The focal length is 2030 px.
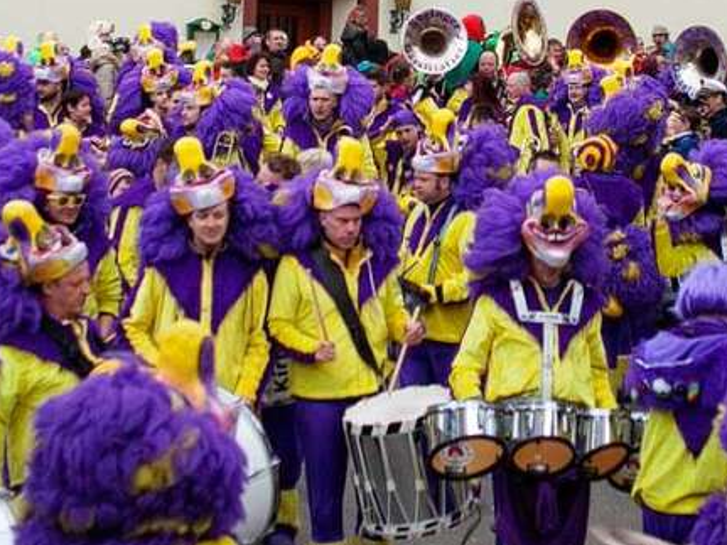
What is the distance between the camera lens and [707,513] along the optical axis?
6456mm

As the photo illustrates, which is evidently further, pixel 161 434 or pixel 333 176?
pixel 333 176

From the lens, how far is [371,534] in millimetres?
7963

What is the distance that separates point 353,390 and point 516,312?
92cm

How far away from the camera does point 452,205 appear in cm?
1093

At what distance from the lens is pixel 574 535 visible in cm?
782

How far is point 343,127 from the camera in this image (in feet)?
49.5

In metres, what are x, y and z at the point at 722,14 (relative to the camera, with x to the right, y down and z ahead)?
(4.91, -3.54, 27.97)

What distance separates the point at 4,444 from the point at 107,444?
303cm

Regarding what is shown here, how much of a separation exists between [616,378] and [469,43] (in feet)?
34.5

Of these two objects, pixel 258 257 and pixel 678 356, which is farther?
pixel 258 257

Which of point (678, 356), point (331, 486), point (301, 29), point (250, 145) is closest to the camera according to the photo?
point (678, 356)

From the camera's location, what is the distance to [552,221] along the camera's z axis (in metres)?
8.20

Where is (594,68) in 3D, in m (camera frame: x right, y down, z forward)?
(1.97, -1.75, 17.44)

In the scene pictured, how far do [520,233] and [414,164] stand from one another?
2.97 m

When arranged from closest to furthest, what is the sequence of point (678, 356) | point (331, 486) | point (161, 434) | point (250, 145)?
point (161, 434) → point (678, 356) → point (331, 486) → point (250, 145)

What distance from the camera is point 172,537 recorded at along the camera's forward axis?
15.7ft

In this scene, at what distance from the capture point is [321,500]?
8.45 m

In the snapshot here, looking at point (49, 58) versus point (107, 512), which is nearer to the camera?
point (107, 512)

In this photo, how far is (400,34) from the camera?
2468 centimetres

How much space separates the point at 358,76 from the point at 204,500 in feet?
35.3

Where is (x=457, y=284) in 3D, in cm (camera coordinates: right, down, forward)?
(46, 6, 1007)

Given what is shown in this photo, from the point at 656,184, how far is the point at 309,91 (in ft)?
10.9
